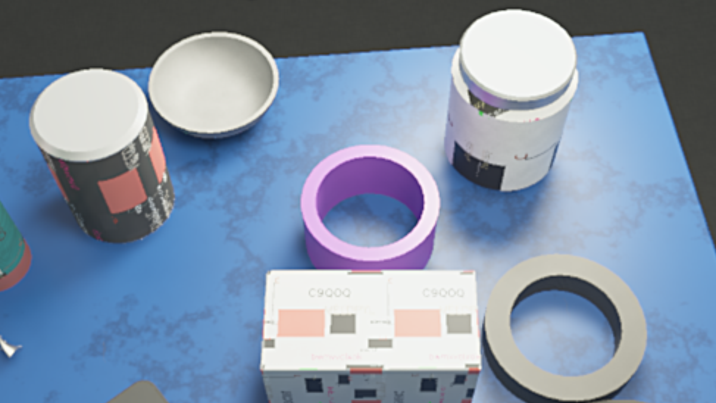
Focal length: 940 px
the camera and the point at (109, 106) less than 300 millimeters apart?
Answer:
No.
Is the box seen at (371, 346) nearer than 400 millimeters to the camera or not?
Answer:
No.
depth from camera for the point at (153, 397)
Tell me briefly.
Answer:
In this image, the depth of the point at (153, 397) is roughly 611 millimeters.
